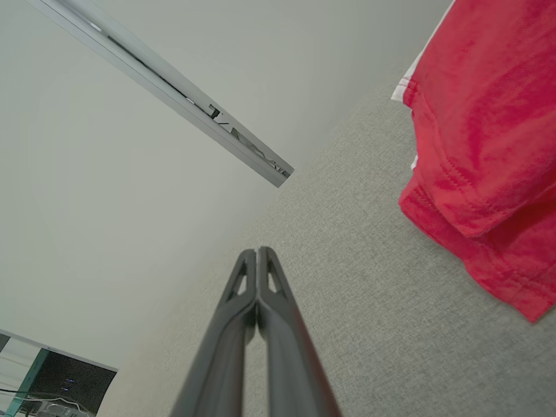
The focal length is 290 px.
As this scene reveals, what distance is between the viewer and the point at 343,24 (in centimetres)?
57.1

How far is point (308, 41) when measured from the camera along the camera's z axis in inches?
22.80

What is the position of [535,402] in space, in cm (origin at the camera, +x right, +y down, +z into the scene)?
(10.2, 7.7, 11.5)

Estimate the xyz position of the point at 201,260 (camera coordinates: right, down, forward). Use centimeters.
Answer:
(-22.3, 15.3, 82.0)

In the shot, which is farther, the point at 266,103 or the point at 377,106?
the point at 266,103

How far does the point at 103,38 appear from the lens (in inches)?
18.06

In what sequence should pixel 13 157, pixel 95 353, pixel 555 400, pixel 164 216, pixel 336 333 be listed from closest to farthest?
pixel 555 400 → pixel 336 333 → pixel 13 157 → pixel 164 216 → pixel 95 353

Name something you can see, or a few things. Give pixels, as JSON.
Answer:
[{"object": "dark monitor", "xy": [70, 384]}]

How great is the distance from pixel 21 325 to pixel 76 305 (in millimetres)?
204

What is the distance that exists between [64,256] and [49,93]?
422mm

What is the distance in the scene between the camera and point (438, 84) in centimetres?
17.9

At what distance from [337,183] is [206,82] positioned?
409 mm

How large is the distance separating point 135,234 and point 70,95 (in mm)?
356

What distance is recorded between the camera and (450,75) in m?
0.169

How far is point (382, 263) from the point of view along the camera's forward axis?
0.662 ft

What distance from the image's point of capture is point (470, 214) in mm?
130

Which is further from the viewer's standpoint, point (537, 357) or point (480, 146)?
point (480, 146)

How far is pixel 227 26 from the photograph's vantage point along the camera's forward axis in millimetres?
526
